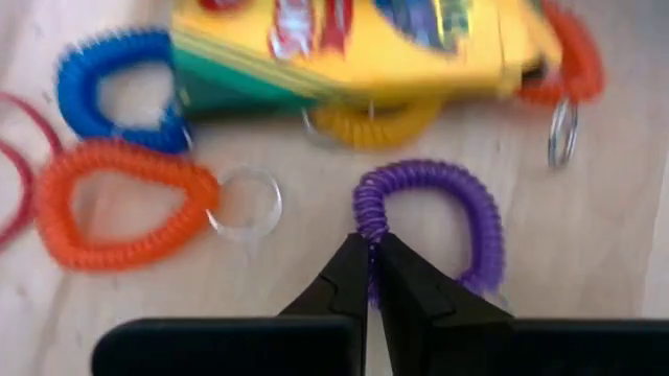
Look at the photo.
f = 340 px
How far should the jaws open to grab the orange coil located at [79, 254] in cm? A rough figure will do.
4 cm

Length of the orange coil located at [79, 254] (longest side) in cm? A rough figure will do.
6 cm

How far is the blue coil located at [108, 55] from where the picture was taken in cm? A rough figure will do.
12 cm

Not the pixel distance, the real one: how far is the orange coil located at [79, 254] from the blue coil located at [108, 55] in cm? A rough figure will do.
7 cm

